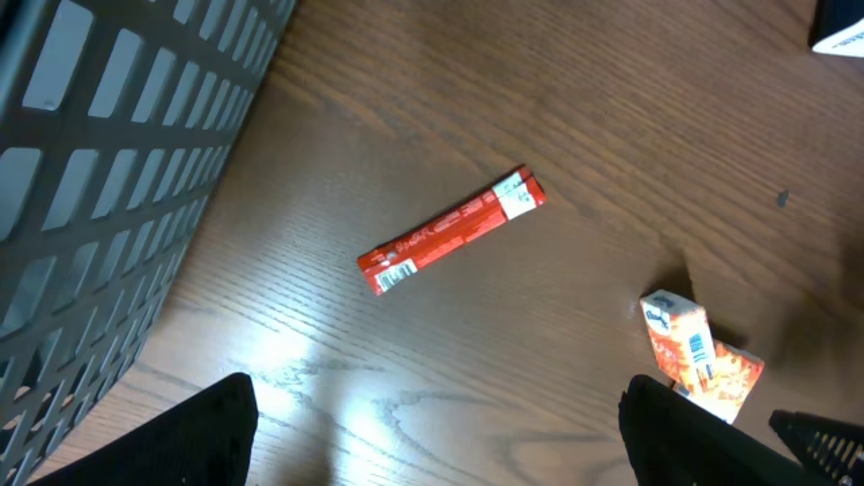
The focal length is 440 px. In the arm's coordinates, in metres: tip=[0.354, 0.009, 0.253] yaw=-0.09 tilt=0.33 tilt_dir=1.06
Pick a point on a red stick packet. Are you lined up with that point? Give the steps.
Red stick packet: pixel (515, 195)
Spot straight below the gripper: (387, 234)
Offset right in the image ~ 0.101 m
Offset up in the image ~ 0.033 m
Image right, in the arm's axes = (cos(yaw), sin(yaw)) = (cos(-0.09), sin(-0.09)) = (0.996, -0.090)
Image up, in the arm's axes = (-sin(yaw), cos(yaw)) = (0.090, 0.996)
Move = offset right * image right + offset up * image up = 0.101 * (0.996, -0.090) + 0.033 * (0.090, 0.996) = (0.104, 0.024) m
New position = tip + move = (0.354, 0.009) + (0.104, 0.024) = (0.458, 0.033) m
Distance to move = sqrt(0.104**2 + 0.024**2) = 0.107 m
Lined up (within 0.02 m)? 0.107 >= 0.02, so no
